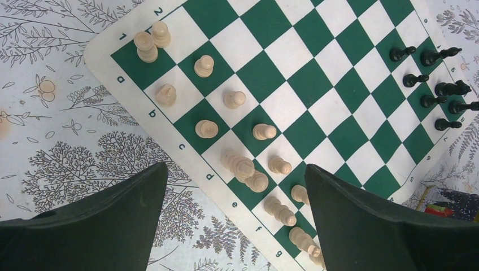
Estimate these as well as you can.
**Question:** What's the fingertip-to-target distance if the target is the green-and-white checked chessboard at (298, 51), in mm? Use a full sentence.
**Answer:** Measured at the fingertips, my distance to the green-and-white checked chessboard at (298, 51) is 153 mm.

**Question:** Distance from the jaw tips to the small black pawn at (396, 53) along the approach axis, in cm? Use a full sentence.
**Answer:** In the pointing direction, the distance still to close between the jaws and the small black pawn at (396, 53) is 16.5 cm.

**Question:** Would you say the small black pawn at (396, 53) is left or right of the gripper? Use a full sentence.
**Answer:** For alignment with the small black pawn at (396, 53), the direction of travel is right.

